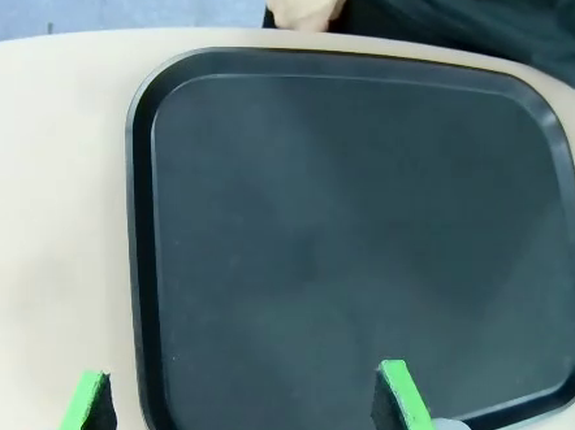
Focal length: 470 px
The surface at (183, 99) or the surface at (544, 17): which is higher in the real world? The surface at (544, 17).
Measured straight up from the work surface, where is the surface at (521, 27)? Approximately 2.9 centimetres.
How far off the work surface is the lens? Approximately 26.9 centimetres.
